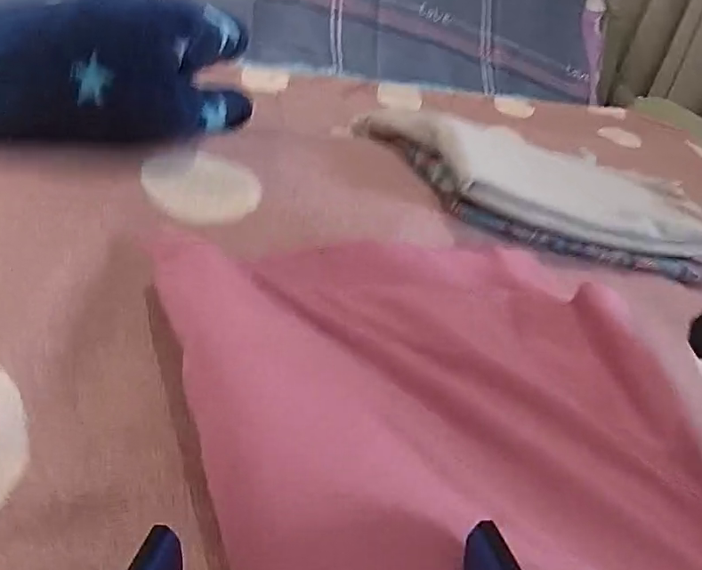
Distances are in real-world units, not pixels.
For the log: distance between pixel [669, 335] and pixel [568, 100]? Answer: About 0.937 metres.
Less than 2 metres between the lens and pixel [568, 100]? (Y/N) Answer: Y.
Guess how far pixel [609, 51] is from the lens. Answer: About 1.286 metres.
In terms of distance from the camera, by what margin does pixel [425, 71] exceed pixel [613, 313]? Answer: About 0.700 metres.
